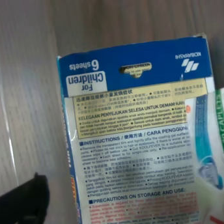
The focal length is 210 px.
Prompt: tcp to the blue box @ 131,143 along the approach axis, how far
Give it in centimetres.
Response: 4.5 cm

